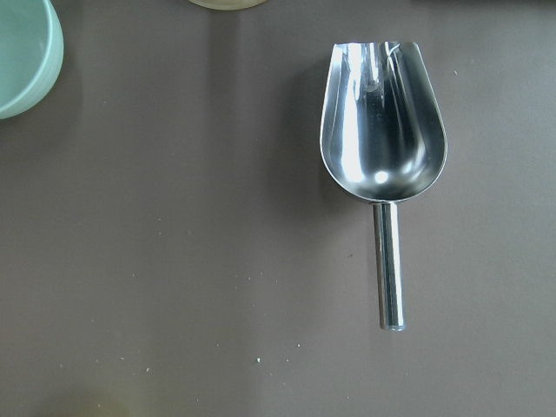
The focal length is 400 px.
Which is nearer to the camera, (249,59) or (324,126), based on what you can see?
(324,126)

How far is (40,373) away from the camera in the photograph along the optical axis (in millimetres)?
353

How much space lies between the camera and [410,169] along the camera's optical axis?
1.054 ft

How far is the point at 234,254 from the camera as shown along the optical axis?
0.352 m

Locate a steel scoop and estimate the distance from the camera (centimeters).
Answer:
(381, 130), 32.8 centimeters

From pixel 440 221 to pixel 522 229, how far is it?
0.070 metres

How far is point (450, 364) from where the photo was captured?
0.345 metres

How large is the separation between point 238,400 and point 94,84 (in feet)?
1.005

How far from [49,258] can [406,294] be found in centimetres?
31.5

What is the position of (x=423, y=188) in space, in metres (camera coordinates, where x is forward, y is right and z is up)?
(0.301, 0.108, 0.014)

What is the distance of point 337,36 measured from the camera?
0.354 metres

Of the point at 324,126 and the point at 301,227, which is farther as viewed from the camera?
the point at 301,227

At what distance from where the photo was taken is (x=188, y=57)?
1.170 feet

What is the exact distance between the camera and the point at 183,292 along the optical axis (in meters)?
0.352

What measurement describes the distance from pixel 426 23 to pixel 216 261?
27.9 cm

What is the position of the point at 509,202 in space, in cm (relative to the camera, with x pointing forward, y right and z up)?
(34.7, 19.9, 0.4)

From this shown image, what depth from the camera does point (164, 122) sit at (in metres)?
0.356
